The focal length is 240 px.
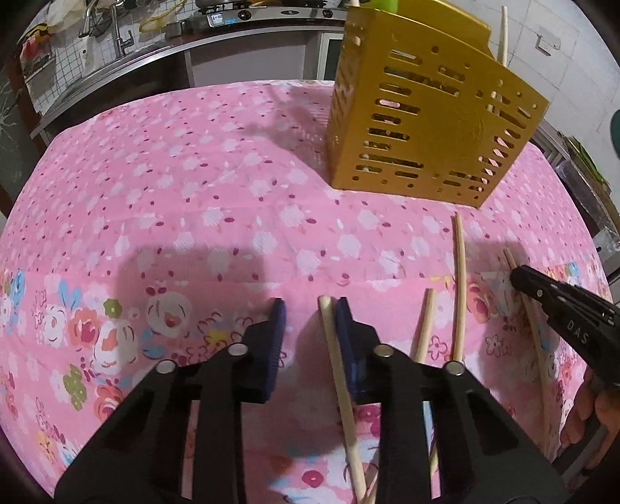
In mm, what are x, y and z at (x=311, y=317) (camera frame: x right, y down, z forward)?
(1, 38, 126)

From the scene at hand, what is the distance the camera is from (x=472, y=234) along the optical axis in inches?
6.64

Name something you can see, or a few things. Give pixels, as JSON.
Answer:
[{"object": "chopstick", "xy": [339, 372]}]

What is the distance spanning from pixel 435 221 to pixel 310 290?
11.4 centimetres

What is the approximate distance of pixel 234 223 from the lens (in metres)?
0.15

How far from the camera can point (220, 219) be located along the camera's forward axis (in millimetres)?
150

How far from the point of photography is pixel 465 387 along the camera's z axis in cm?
5.4

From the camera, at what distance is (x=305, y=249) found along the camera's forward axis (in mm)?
146

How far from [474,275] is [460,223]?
0.146 ft

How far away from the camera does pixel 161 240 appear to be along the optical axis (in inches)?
5.40

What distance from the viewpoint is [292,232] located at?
0.15m

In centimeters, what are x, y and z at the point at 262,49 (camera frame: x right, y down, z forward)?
(-19.7, -82.2, 73.2)

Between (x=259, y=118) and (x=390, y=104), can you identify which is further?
(x=259, y=118)

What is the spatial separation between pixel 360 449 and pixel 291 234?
13.4cm

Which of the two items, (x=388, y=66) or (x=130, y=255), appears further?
(x=130, y=255)

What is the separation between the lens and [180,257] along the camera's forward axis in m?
0.13

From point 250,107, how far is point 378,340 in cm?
25.4
